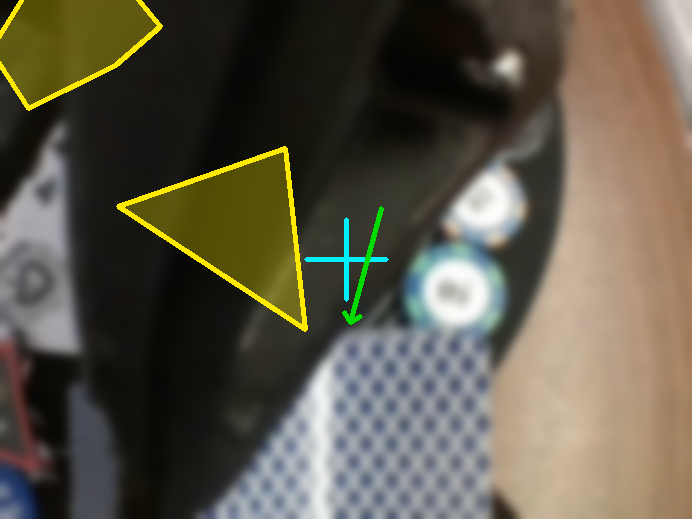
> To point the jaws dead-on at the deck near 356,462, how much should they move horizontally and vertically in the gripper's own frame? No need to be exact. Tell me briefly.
Just 0 centimeters to the right and 3 centimeters up.
